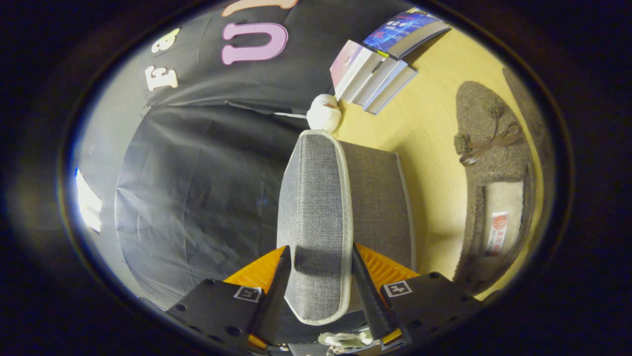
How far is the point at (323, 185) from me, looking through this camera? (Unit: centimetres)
around 15 centimetres
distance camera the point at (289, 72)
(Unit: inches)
around 23 inches
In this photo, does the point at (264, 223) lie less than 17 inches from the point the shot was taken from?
no
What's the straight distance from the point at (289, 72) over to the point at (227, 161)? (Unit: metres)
around 0.56 metres
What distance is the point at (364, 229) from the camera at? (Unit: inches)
around 7 inches
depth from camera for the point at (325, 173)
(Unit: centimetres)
around 15 centimetres
